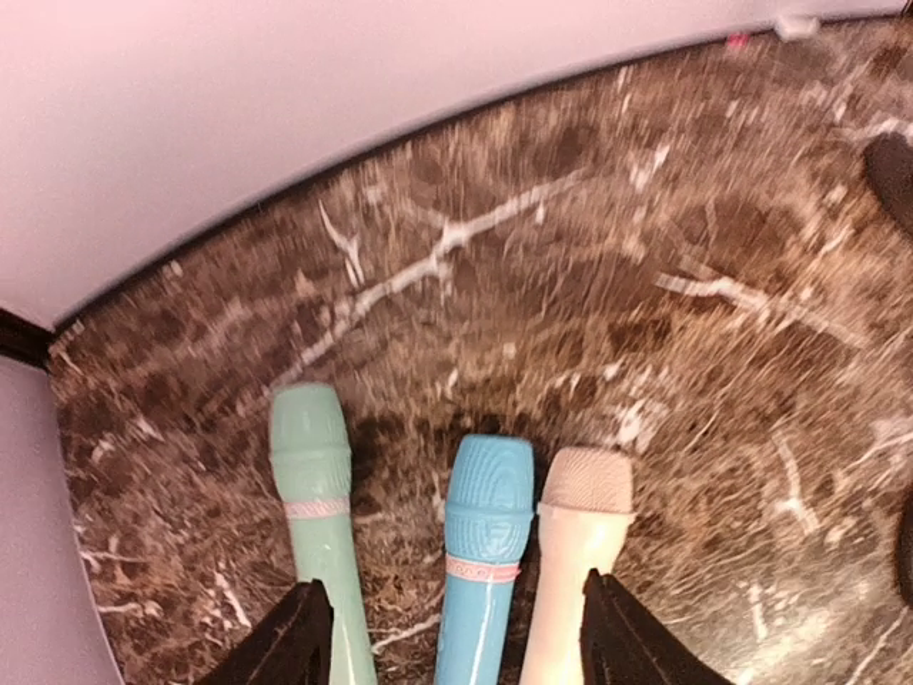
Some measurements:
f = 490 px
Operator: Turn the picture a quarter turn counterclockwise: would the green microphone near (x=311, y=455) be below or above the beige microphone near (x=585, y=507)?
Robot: Below
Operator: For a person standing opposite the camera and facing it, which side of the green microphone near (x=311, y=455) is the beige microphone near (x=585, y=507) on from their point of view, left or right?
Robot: Left
